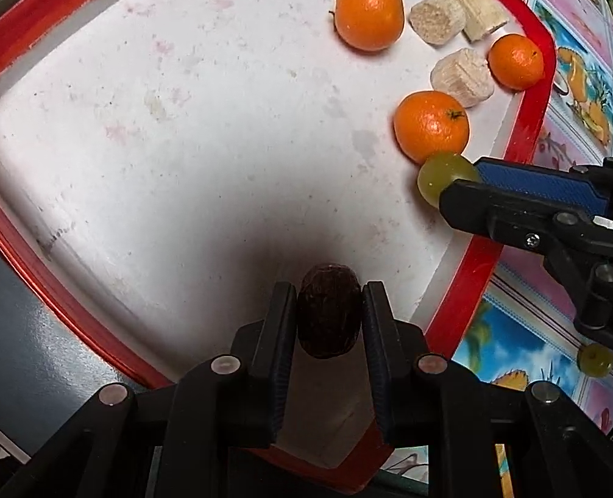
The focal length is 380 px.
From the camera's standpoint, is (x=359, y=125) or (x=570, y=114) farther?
(x=570, y=114)

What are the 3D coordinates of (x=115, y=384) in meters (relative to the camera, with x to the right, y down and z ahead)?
(-0.044, 0.032, 0.075)

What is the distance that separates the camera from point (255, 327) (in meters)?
0.10

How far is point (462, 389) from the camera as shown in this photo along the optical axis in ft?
0.23

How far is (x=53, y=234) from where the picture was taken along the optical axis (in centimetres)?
11.3

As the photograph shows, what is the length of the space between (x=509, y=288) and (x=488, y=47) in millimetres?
154

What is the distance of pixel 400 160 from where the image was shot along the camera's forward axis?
0.527 feet

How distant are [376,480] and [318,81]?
178mm

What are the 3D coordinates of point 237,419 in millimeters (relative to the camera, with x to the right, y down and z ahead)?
(-14, 36, 72)

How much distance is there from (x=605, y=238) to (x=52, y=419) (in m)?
0.19

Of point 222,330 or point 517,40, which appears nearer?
point 222,330

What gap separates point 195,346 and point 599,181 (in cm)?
16.4

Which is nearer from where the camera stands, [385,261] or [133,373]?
[133,373]

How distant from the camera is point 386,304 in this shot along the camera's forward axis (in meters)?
0.11

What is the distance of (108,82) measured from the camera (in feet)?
0.41

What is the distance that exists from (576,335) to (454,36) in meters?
0.20

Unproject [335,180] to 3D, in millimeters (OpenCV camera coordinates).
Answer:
(12, -28, 149)

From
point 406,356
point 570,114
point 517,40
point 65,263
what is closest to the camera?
point 406,356

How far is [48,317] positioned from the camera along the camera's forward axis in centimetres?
11.1

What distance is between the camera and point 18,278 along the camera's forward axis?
0.11 m

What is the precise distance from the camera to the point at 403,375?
0.264 ft

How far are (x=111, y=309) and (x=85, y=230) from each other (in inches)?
1.14

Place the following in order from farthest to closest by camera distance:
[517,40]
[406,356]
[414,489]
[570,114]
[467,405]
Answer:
[570,114] → [517,40] → [414,489] → [406,356] → [467,405]
